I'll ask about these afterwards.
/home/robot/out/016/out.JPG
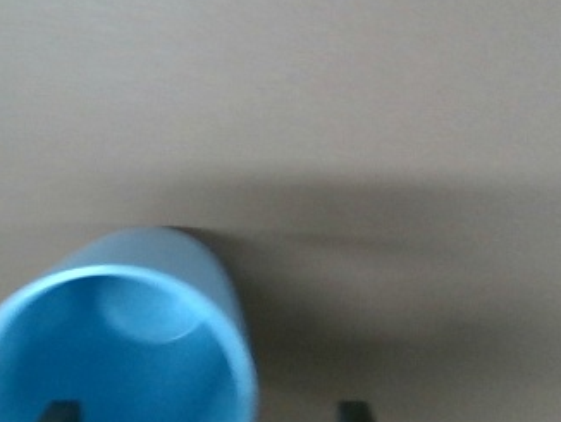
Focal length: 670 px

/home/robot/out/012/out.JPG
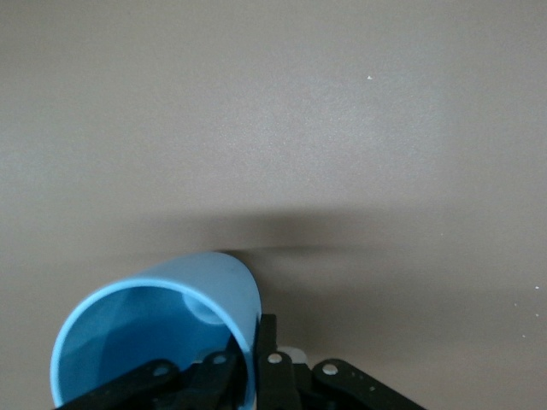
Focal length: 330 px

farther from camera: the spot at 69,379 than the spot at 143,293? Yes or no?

No.

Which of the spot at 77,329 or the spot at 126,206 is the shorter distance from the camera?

The spot at 77,329.

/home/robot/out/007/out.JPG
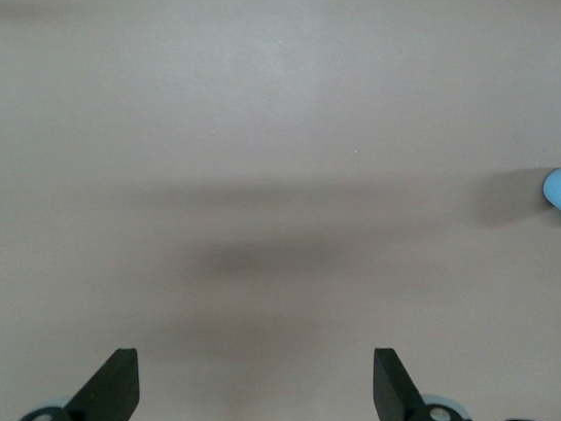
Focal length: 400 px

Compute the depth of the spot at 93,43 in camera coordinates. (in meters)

Approx. 0.50 m.

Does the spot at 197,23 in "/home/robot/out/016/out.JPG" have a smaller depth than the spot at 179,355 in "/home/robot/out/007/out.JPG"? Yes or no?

Yes.

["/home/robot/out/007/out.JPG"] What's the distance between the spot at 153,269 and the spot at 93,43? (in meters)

Approx. 0.31 m.

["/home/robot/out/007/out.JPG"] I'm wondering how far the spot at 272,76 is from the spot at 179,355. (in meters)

Approx. 0.44 m.

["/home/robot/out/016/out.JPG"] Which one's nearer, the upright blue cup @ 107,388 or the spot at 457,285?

The upright blue cup @ 107,388.

